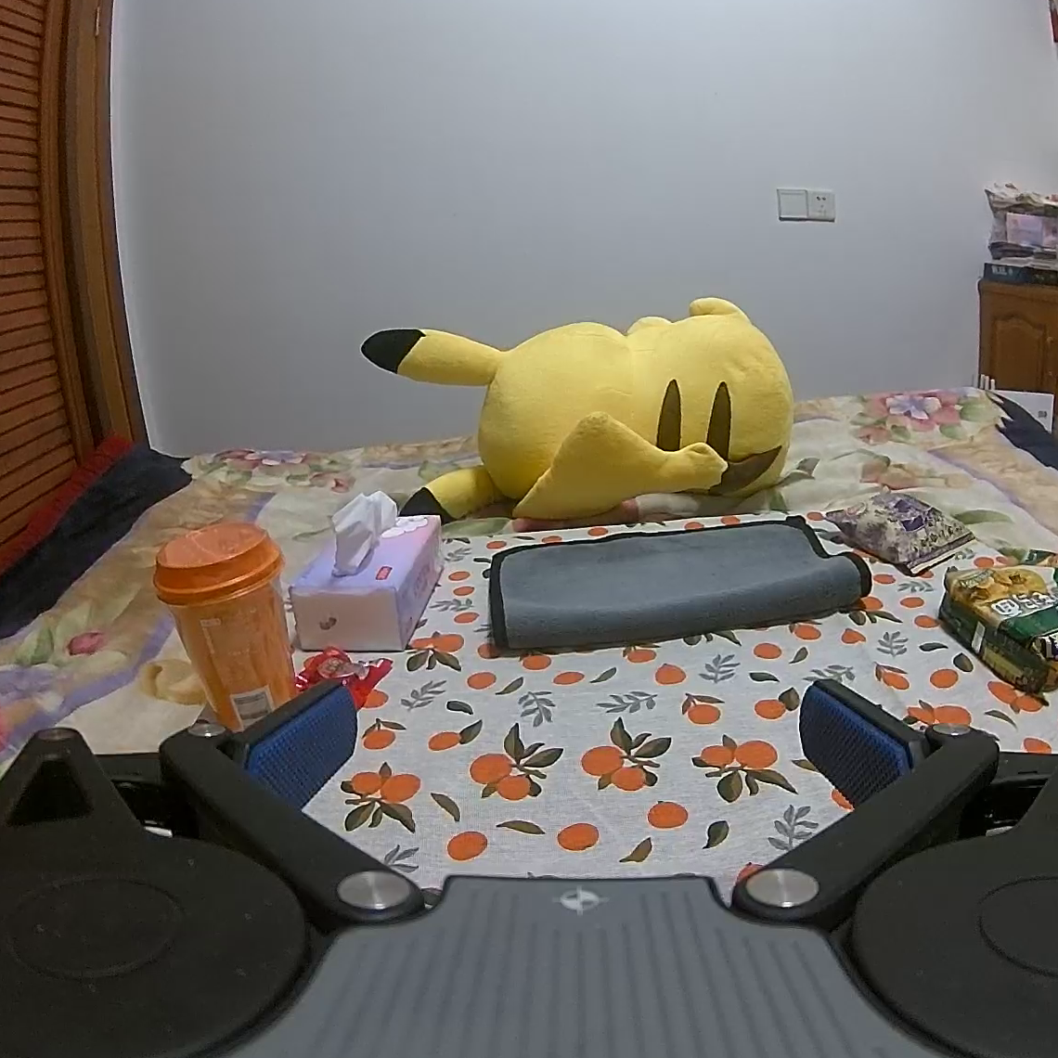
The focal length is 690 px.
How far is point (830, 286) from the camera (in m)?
1.817
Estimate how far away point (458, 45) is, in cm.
151.5
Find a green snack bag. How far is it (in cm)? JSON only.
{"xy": [1040, 627], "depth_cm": 40.2}
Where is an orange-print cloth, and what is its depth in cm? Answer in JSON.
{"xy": [576, 748], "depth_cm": 40.3}
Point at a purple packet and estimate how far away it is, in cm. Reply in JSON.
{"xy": [901, 527], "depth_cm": 61.4}
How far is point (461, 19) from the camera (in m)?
1.485
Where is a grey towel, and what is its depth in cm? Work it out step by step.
Location: (669, 583)
Edges: (488, 606), (863, 561)
Size in pixels = sqrt((863 - 488)^2 + (606 - 561)^2) = 378 px
Actual size ≈ 30.6 cm
Distance from the camera = focal length * actual size / size in pixels = 690 * 30.6 / 378 = 55.9 cm
